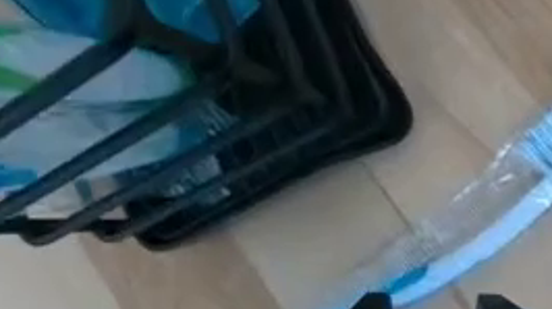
Input: I want to know how far the wrapped toothbrush seen at (x=538, y=185) is from the camera. [cm] Round it.
Output: 15
Input: Less than 15 centimeters between the lens and the spot at pixel (x=196, y=278)? Write 1 for yes and 0 for no.
Output: 0
Input: When you look at this picture and think about how far things are from the camera, which would you say is nearer, the spot at pixel (x=519, y=125) or the spot at pixel (x=221, y=251)?
Output: spot at pixel (x=519, y=125)
Input: how far behind the spot at pixel (x=467, y=15), depth-wise, is the spot at pixel (x=171, y=272), in cm? Round it.
Output: 4
Input: What's the distance from my viewpoint to the spot at pixel (x=376, y=13), in cm? Round it.
Output: 18
Input: Determine the distance from the spot at pixel (x=376, y=13) to the spot at pixel (x=221, y=251). [cm] Round it.
Output: 8
Input: Depth of the spot at pixel (x=349, y=177) from the viewer, in cm? Round it.
Output: 18
